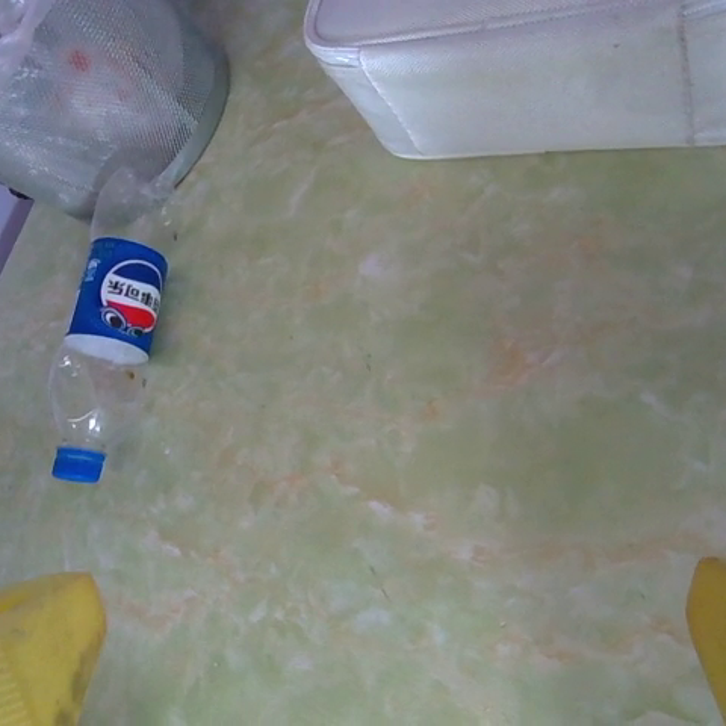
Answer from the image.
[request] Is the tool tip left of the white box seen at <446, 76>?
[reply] yes
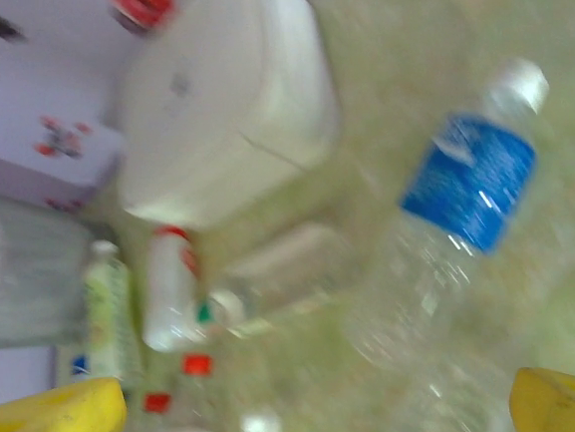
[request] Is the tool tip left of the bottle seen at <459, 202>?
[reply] yes
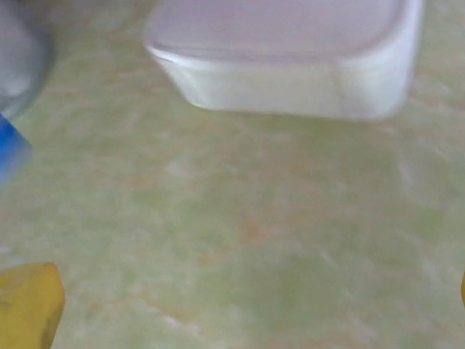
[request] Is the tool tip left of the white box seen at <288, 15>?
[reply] yes
